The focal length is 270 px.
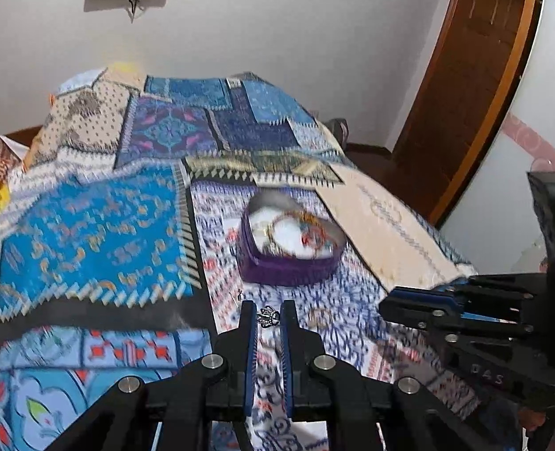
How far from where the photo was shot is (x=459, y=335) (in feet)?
0.375

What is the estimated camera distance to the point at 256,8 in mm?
1084

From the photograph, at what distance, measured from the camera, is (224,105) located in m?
0.693

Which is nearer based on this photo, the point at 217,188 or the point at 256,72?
the point at 217,188

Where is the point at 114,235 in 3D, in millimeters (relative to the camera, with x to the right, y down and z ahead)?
(-153, 8, 223)

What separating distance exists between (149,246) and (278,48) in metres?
1.489

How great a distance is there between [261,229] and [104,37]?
137.9cm

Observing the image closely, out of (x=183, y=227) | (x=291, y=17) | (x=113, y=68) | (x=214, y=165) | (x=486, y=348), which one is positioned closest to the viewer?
(x=486, y=348)

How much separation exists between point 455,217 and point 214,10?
155.5 cm

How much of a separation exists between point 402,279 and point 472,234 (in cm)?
106.6

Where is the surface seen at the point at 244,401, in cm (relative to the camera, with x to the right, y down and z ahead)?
(-0.9, 5.0, 6.5)

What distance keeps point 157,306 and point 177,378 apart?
0.128 metres

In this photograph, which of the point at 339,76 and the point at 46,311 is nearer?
the point at 46,311

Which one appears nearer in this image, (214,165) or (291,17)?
(214,165)

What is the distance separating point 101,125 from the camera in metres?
0.441

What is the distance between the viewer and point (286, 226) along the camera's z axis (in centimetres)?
25.5

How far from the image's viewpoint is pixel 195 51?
3.776ft

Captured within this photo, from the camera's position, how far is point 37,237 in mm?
185

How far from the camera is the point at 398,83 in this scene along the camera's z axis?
69.07 inches

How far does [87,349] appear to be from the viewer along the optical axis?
127 millimetres

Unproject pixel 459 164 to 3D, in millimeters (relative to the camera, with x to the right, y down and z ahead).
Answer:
(1218, -423, 1501)

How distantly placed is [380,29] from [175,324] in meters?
1.993

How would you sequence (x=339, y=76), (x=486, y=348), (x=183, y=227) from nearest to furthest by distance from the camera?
1. (x=486, y=348)
2. (x=183, y=227)
3. (x=339, y=76)
